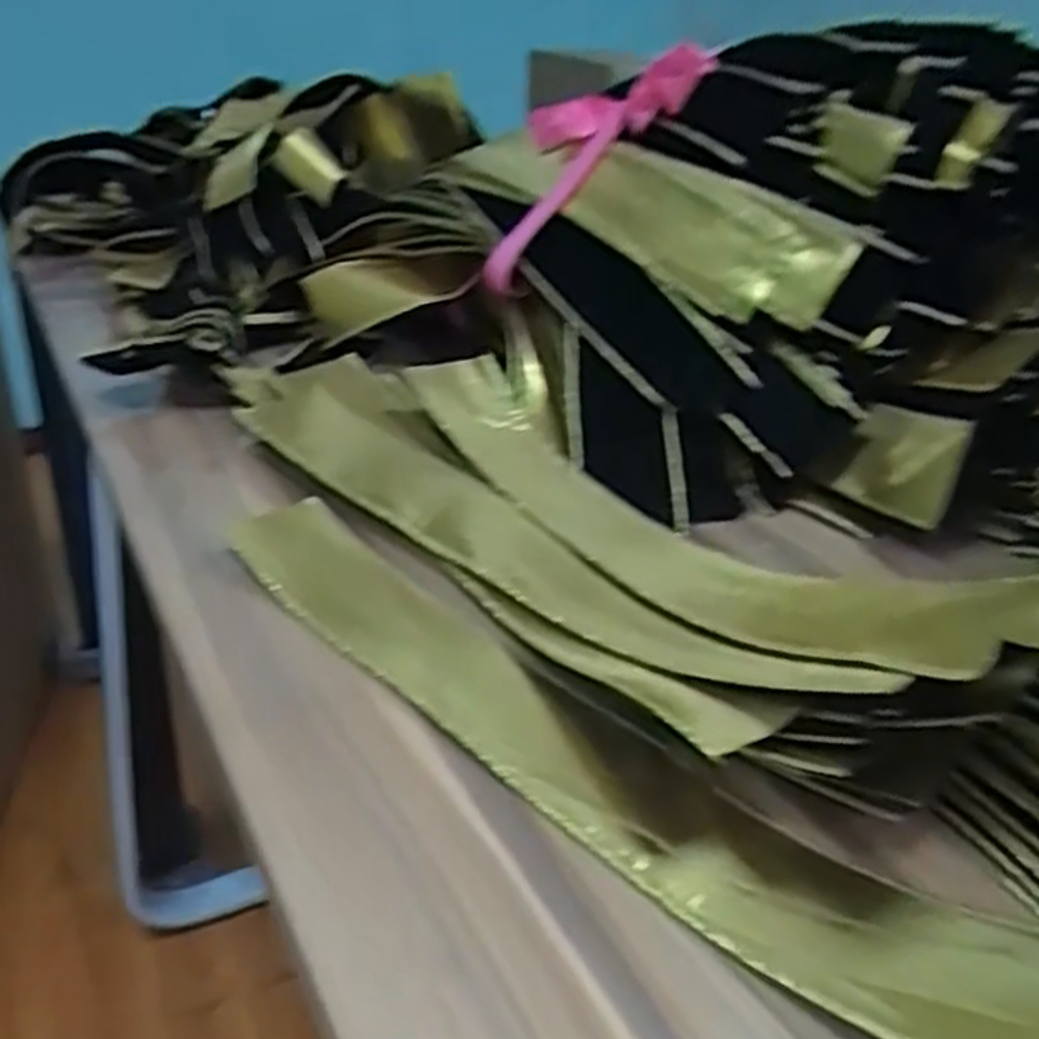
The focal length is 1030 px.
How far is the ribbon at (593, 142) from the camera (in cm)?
71.3
